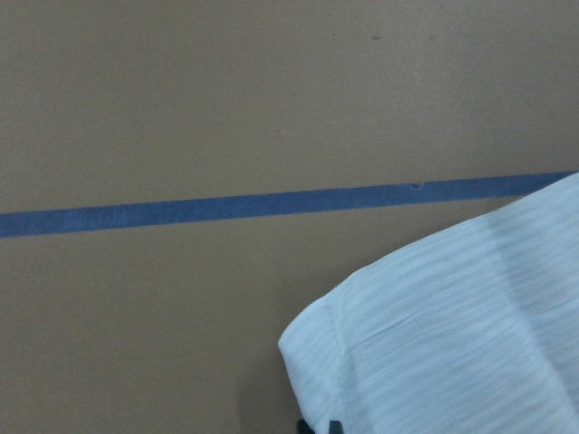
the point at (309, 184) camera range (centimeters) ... 18.7
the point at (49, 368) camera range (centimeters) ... 15.9
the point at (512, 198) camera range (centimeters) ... 19.7
